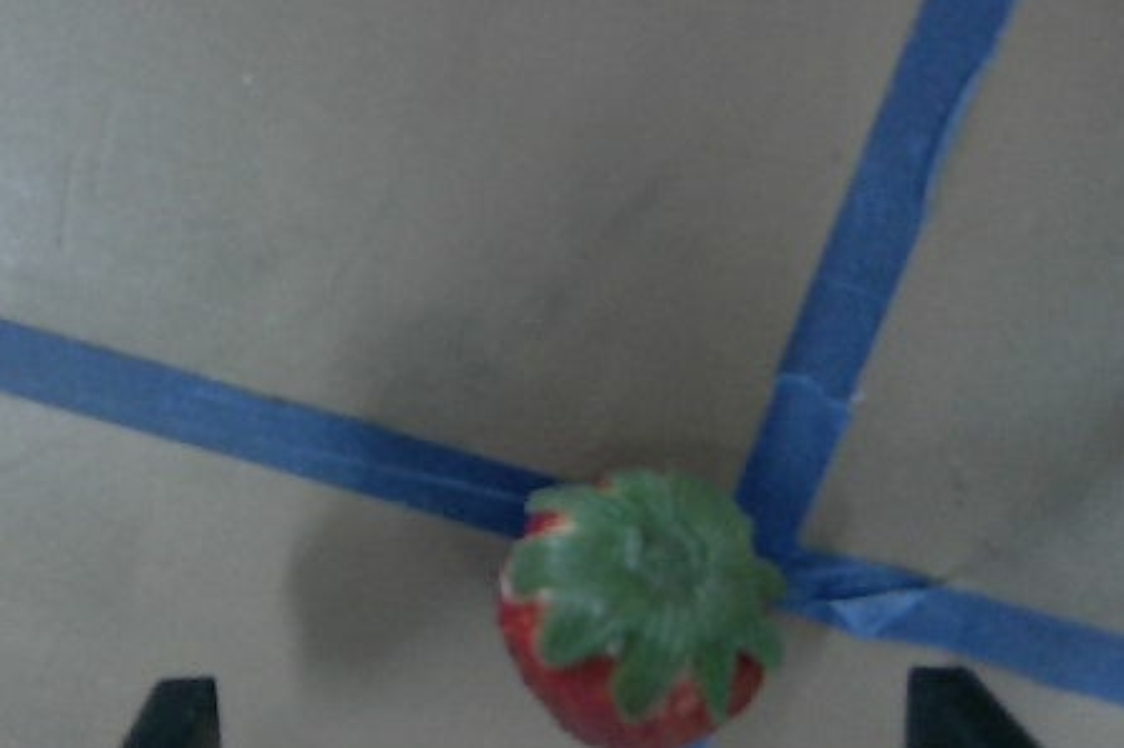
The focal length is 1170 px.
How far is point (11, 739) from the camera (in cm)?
16.4
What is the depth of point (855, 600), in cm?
15.1
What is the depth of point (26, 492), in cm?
15.2
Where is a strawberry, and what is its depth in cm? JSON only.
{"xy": [633, 588], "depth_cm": 12.6}
